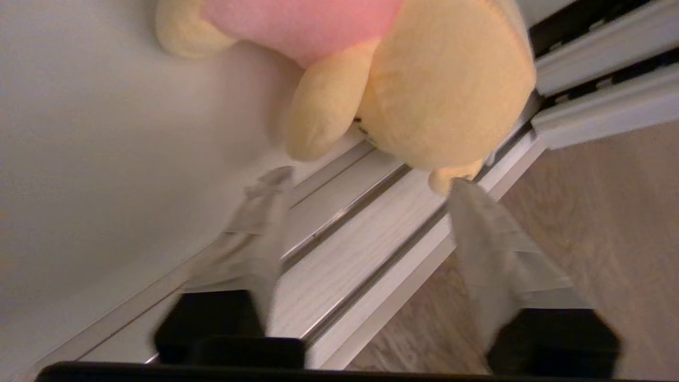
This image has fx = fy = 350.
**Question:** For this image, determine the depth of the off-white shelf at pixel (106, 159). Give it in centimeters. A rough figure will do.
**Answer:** 14cm

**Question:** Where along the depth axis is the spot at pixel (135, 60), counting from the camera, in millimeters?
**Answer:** 149mm

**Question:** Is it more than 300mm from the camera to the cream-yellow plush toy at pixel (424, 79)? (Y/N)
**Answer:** N

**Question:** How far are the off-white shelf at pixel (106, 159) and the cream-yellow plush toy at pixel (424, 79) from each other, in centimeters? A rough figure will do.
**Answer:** 13cm

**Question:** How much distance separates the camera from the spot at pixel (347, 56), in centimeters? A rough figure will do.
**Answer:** 13cm

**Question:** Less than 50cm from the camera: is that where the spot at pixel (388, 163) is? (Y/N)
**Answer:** Y

